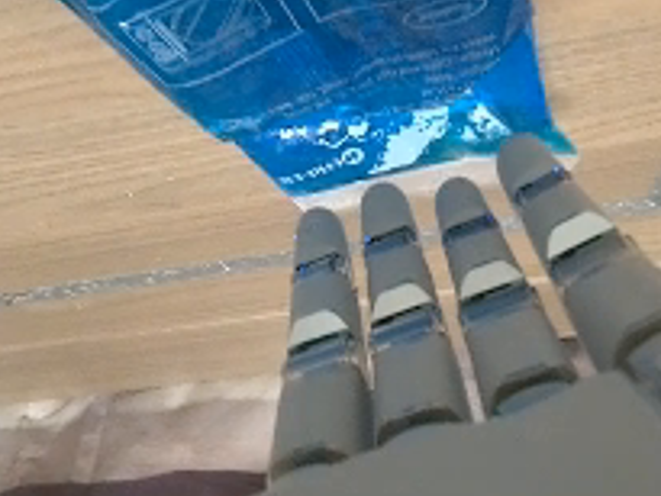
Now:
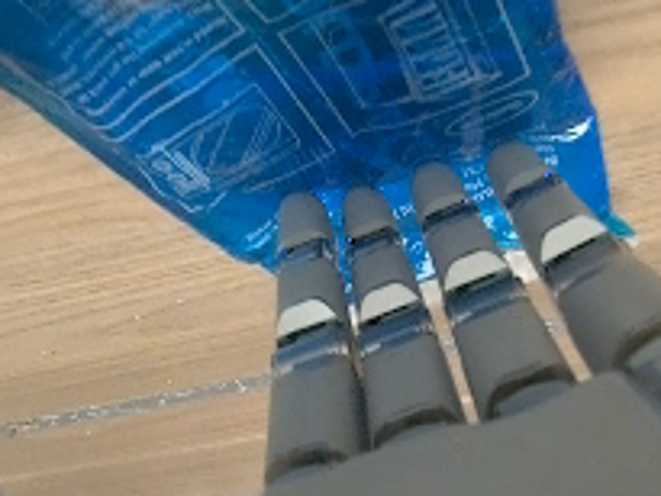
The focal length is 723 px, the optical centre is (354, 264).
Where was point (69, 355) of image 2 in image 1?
[64, 228]
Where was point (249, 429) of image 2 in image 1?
[232, 312]
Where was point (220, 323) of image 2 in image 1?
[205, 204]
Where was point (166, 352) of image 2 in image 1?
[154, 230]
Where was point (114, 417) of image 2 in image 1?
[104, 292]
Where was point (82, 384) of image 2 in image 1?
[75, 258]
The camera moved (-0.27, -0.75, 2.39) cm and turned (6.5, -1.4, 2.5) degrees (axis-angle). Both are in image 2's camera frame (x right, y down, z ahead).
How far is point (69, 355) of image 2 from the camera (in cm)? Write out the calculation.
In image 1: (64, 228)
Lens distortion: small, but non-square pixels can throw off triangulation
Estimated depth ≈ 30.4 cm
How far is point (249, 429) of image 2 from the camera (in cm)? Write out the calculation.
In image 1: (232, 312)
Lens distortion: small, but non-square pixels can throw off triangulation
Estimated depth ≈ 43.4 cm
